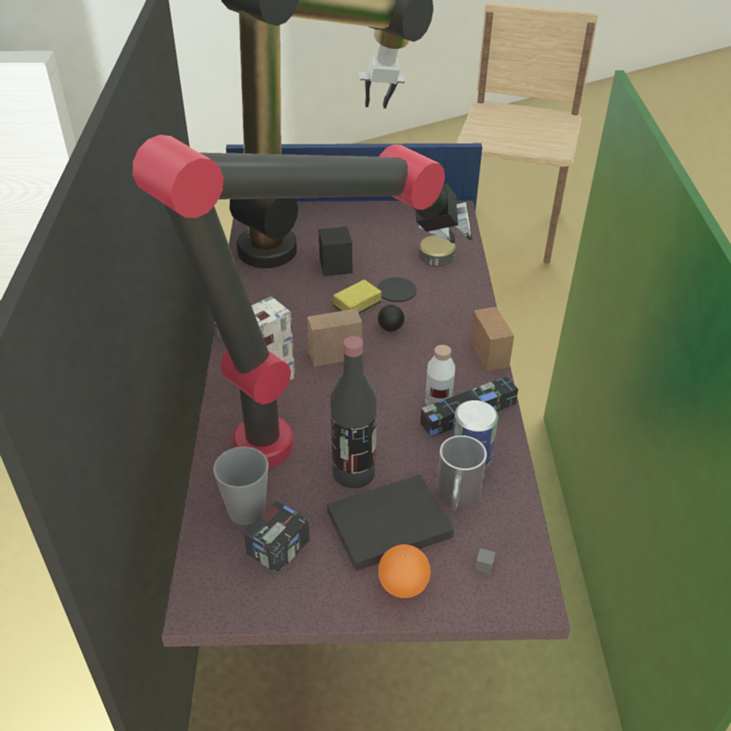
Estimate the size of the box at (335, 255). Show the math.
Physical size ≈ 10.5 cm
Endpoints: (334, 228), (337, 274)
Size in the image = √((337 − 334)² + (274 − 228)²) = 46 px
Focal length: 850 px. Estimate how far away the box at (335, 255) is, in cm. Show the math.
Distance = focal length × physical size / size in the image = 850 × 10.5 / 46 = 194.0 cm
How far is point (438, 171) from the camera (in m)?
1.394
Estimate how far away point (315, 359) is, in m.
1.705
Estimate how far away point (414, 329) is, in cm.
180.9
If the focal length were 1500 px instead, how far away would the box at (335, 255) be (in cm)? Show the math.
Distance = focal length × physical size / size in the image = 1500 × 10.5 / 46 = 342.4 cm
